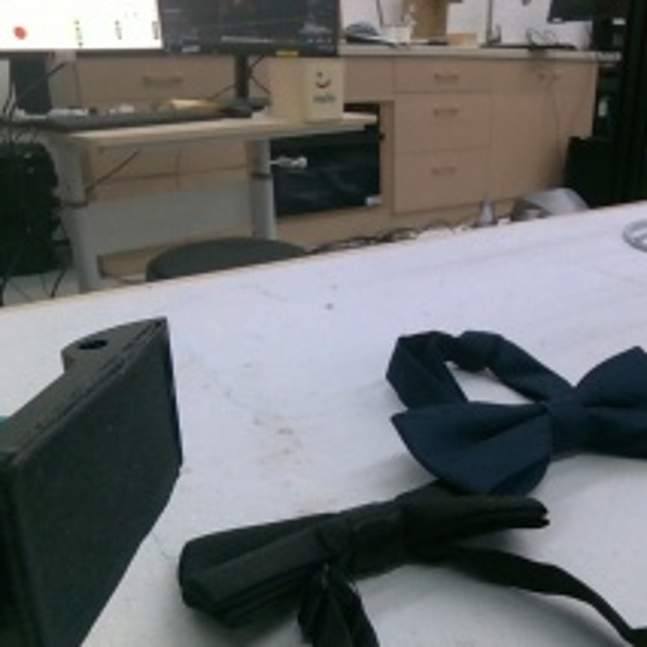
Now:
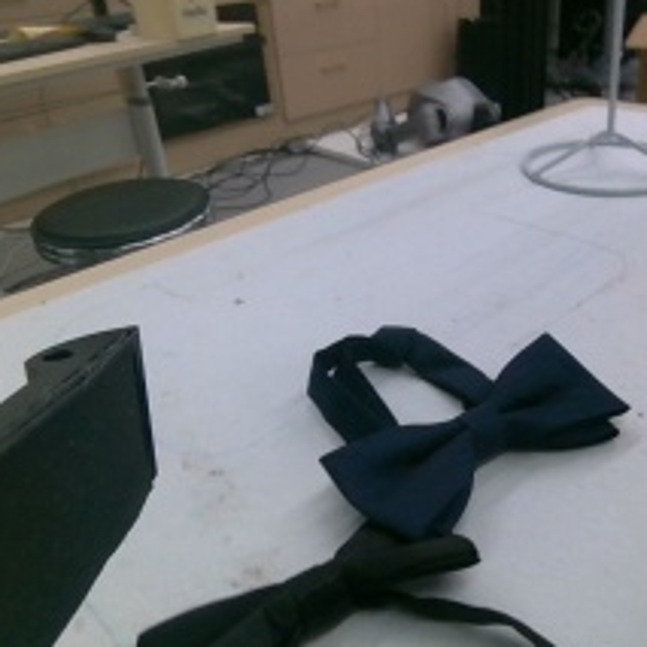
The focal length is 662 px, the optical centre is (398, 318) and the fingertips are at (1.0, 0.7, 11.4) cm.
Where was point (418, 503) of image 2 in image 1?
[487, 466]
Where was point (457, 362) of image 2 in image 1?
[541, 371]
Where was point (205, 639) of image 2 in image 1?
[249, 546]
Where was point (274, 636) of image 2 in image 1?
[322, 552]
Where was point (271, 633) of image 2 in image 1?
[319, 549]
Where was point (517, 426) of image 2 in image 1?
[600, 421]
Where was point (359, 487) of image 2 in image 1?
[428, 443]
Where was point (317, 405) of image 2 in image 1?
[394, 388]
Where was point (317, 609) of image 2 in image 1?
[370, 543]
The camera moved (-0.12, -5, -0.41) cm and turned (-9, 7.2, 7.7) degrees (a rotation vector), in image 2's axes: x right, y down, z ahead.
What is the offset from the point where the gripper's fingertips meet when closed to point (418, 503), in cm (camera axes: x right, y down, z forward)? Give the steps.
Same point in image 1: (487, 466)
Lens distortion: small
Without the rotation = (487, 466) rotated by (9, -7.2, -7.7) degrees = (414, 352)
Shift in y = 352 - 503 = -151 px
Pixels from centre = 352 - 318 = 34 px
Depth = (focal length * move down - pixels from centre * move ahead) / shift = (662 * (-5) - 34 * (-0.41)) / (-151) = (-3310 - (-13.94)) / (-151) = -3296.06 / (-151) = 21.8 cm
Right of the camera = (x - centre x) * depth / focal length = (418 - 398) * 21.8 / 662 = 0.7 cm
Down from the camera = (y - centre y) * depth / focal length = (503 - 318) * 21.8 / 662 = 6.1 cm
From the fingertips = (right, down, depth) - fingertips = (0.7, 6.1, 21.8) - (1.0, 0.7, 11.4) = (-0.3, 5.4, 10.4) cm
Is that point where the fingertips would close? no
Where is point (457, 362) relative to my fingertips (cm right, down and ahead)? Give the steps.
Same point in image 1: (541, 371)
Lens distortion: small
Without the rotation = (541, 371) rotated by (9, -7.2, -7.7) degrees = (455, 253)
Shift in y = 253 - 362 = -109 px
Pixels from centre = 253 - 318 = -65 px
Depth = (focal length * move down - pixels from centre * move ahead) / shift = (662 * (-5) - (-65) * (-0.41)) / (-109) = (-3310 - 26.65) / (-109) = -3336.65 / (-109) = 30.6 cm
Right of the camera = (x - centre x) * depth / focal length = (457 - 398) * 30.6 / 662 = 2.7 cm
Down from the camera = (y - centre y) * depth / focal length = (362 - 318) * 30.6 / 662 = 2.0 cm
From the fingertips = (right, down, depth) - fingertips = (2.7, 2.0, 30.6) - (1.0, 0.7, 11.4) = (1.7, 1.3, 19.2) cm
Is that point where the fingertips would close? no
